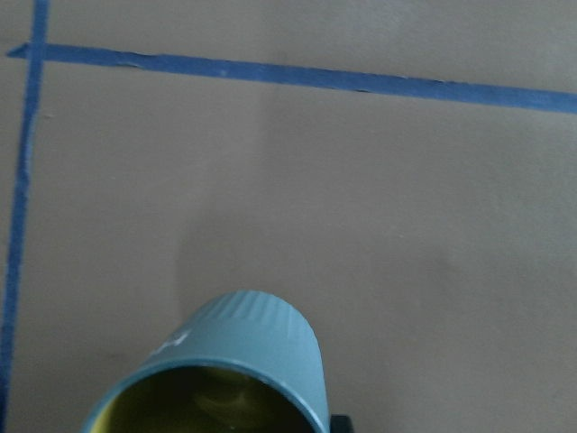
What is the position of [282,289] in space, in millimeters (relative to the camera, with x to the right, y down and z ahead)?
(-4, 41, 233)

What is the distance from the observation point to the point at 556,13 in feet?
0.700

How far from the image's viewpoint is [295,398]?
0.143m

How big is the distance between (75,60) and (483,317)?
0.271 metres

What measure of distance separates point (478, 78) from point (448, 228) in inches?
3.17

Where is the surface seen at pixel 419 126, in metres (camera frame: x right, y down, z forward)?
(0.069, -0.047, 0.223)

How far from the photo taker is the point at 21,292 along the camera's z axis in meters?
0.250

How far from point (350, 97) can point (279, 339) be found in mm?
132

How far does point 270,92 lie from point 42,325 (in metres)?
0.192

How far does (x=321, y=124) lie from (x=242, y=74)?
0.052 metres

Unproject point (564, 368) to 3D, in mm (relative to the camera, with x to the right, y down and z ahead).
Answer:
(145, 81, 219)

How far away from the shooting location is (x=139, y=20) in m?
0.238

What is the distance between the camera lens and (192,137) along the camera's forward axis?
23.6 cm

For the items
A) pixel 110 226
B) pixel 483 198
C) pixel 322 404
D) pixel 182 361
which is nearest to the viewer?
pixel 182 361

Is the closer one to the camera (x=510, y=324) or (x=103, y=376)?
(x=510, y=324)

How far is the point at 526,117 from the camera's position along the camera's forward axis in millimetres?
217

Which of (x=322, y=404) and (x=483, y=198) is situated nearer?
(x=322, y=404)

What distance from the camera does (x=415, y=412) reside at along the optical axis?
0.747 feet

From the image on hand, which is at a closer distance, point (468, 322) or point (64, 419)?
point (468, 322)

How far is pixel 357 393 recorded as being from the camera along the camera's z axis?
0.757ft

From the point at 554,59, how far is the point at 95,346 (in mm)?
299

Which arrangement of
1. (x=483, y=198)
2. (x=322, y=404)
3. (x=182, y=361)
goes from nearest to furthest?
1. (x=182, y=361)
2. (x=322, y=404)
3. (x=483, y=198)

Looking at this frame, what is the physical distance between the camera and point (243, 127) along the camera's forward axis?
0.233 m
